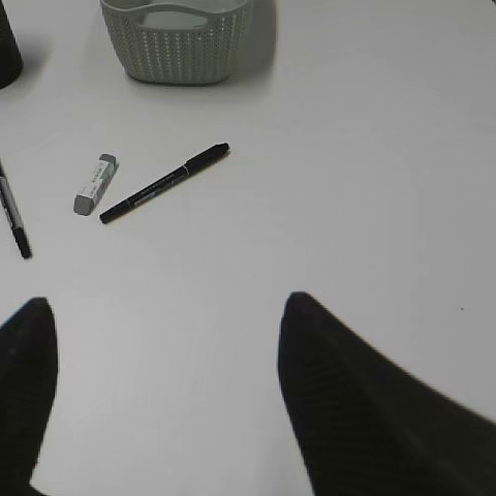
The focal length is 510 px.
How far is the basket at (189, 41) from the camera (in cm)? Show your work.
Physical size ≈ 12.9 cm
Edges: (112, 42), (244, 42)
Size in the image = 244 - 112 = 132 px
Depth = focal length * physical size / size in the image = 510 * 12.9 / 132 = 49.8 cm
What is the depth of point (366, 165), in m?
0.451
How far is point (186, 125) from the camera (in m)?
0.495
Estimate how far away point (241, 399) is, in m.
0.340
